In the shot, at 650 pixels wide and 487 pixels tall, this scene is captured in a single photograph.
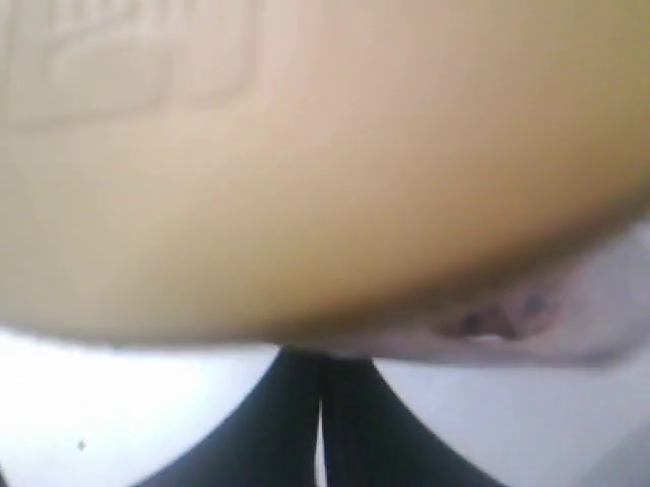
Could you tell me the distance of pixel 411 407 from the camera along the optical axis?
17.6cm

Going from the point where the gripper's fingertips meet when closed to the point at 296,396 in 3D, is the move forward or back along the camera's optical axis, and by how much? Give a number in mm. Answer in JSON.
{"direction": "back", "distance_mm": 38}

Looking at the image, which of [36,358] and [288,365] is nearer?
[288,365]

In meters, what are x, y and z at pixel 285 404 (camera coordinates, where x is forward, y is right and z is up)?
(0.079, -0.006, -0.029)

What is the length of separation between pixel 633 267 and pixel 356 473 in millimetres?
142

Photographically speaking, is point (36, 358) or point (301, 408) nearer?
point (301, 408)

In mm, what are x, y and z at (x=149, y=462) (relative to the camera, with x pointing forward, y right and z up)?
(208, -72, -99)

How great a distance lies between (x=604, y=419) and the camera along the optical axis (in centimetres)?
15.7

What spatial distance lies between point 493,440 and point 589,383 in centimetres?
3.6

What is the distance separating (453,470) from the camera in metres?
0.064

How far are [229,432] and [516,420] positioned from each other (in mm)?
126

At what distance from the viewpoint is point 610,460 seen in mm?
155

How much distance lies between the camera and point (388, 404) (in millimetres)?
81

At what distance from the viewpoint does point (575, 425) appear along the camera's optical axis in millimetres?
160

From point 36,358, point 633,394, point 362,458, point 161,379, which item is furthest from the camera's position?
point 36,358

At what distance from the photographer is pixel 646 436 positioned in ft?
0.502

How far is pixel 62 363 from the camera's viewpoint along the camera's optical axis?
0.233 m

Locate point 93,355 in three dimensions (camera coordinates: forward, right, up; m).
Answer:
(0.228, -0.104, -0.060)

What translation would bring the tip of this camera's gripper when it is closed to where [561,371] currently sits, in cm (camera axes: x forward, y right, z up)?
(4.3, 7.7, -1.7)

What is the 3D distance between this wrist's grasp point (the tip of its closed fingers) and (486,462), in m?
0.085

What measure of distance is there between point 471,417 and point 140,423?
0.135m

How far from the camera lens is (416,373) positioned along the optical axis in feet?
0.583

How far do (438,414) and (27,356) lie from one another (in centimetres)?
19.3

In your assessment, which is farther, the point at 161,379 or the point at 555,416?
the point at 161,379

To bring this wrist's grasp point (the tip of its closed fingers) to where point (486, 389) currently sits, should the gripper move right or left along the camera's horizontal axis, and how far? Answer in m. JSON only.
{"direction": "right", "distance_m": 0.055}

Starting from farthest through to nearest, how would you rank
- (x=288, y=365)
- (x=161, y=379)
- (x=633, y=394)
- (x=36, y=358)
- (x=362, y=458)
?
(x=36, y=358) > (x=161, y=379) > (x=633, y=394) > (x=288, y=365) > (x=362, y=458)
